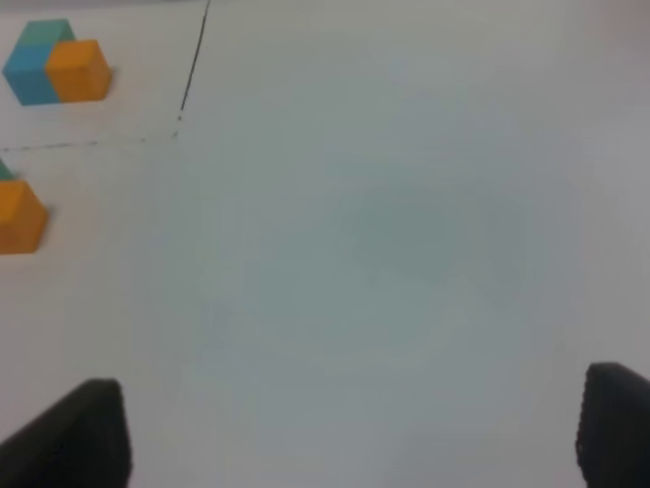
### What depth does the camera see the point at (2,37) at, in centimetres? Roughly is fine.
63

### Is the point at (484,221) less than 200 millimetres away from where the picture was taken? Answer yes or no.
No.

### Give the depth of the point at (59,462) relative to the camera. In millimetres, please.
93

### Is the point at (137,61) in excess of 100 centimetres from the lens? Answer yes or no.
No.

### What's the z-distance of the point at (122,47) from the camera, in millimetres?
609

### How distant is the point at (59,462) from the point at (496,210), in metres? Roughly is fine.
0.41

